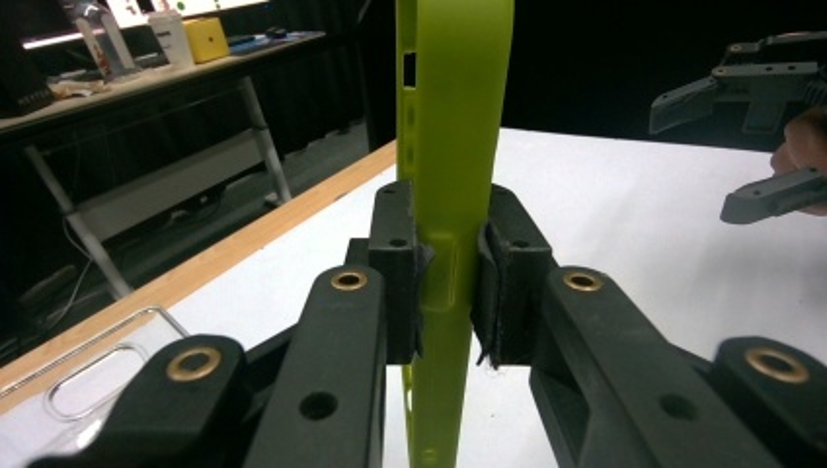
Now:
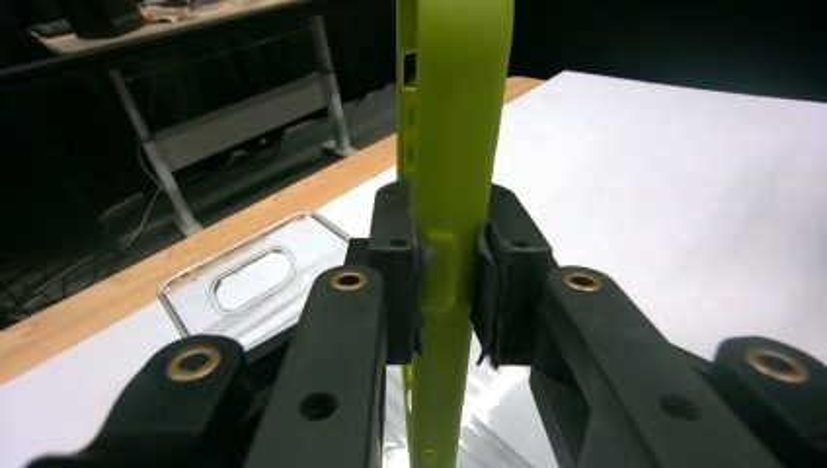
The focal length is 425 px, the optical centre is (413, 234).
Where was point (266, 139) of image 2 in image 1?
[206, 197]
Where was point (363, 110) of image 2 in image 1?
[304, 159]
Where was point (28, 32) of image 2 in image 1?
out of view
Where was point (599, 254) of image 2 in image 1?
hidden
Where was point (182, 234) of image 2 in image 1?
[114, 300]
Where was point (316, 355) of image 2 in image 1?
on the gripper
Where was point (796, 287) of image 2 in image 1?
hidden
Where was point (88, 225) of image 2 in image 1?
[6, 307]
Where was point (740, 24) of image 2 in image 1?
[613, 69]
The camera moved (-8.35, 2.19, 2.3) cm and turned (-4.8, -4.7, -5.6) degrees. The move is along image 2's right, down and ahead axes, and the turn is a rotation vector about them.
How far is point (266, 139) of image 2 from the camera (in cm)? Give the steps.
Match in image 1: (206, 197)
Lens distortion: small
With the camera's turn undone = (206, 197) rotated by (4.8, 4.7, 5.6) degrees = (251, 145)
Shift in x = 251 - 266 = -15 px
Pixels from centre = 251 - 413 = -162 px
Depth = (focal length · move right - pixels from centre · move ahead) / shift = (425 · (-8.35) - (-162) · 2.3) / (-15) = (-3548.75 - (-372.6)) / (-15) = -3176.15 / (-15) = 211.7 cm
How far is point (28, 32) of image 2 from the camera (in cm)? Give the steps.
Match in image 1: out of view, so can't triangulate
Estimated depth ≈ 108.6 cm
